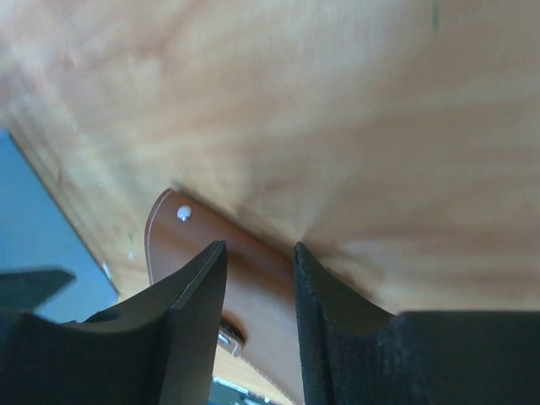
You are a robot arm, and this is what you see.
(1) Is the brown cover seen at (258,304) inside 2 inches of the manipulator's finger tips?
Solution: yes
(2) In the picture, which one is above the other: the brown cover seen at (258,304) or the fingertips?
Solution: the fingertips
